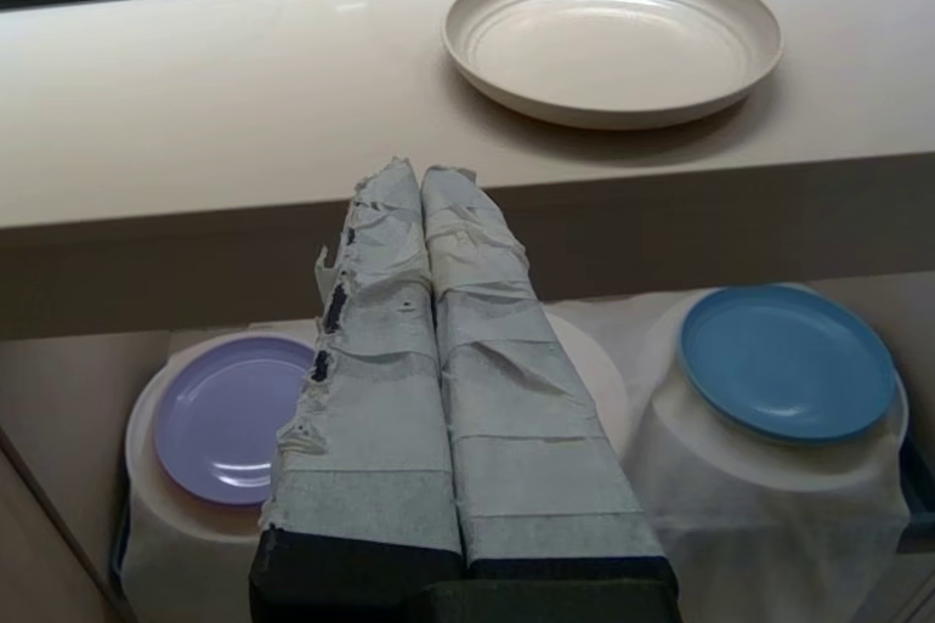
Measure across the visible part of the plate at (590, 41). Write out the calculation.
True span ≈ 19.8 cm
Edge pixels: (445, 41), (781, 41)
Span in the image = 781 - 445 = 336 px
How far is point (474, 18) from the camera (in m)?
0.541
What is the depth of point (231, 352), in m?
0.868
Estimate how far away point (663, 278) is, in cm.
46.4
